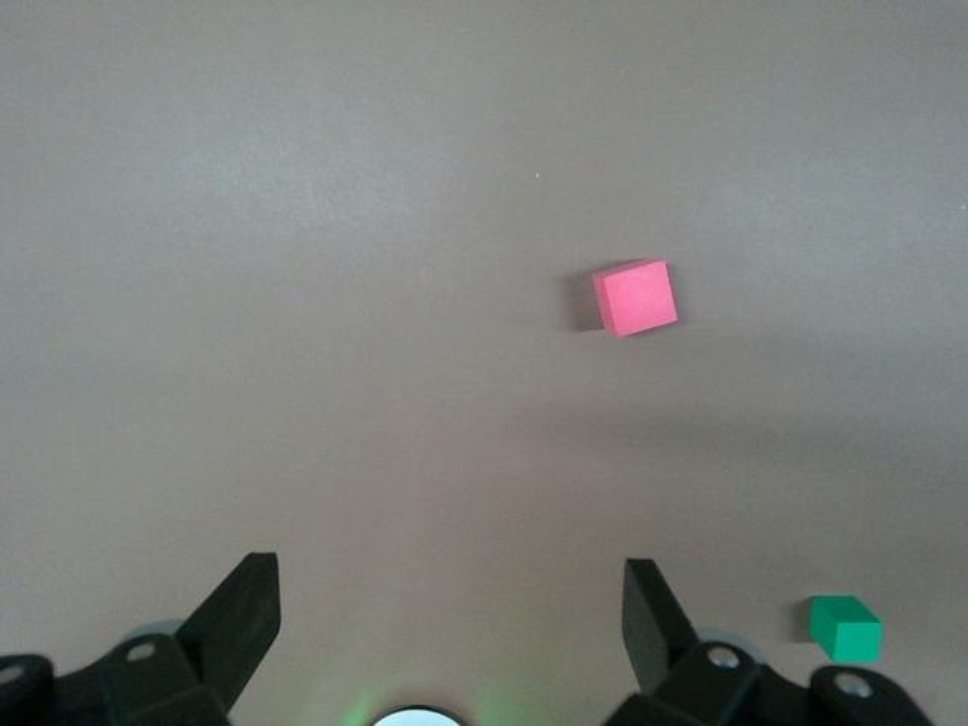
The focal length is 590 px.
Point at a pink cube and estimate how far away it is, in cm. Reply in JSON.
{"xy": [632, 291], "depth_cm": 55.0}
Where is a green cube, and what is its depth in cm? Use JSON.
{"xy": [844, 628], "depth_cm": 63.2}
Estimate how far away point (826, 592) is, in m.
0.681
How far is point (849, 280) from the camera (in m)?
0.607
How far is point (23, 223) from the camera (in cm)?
59.5
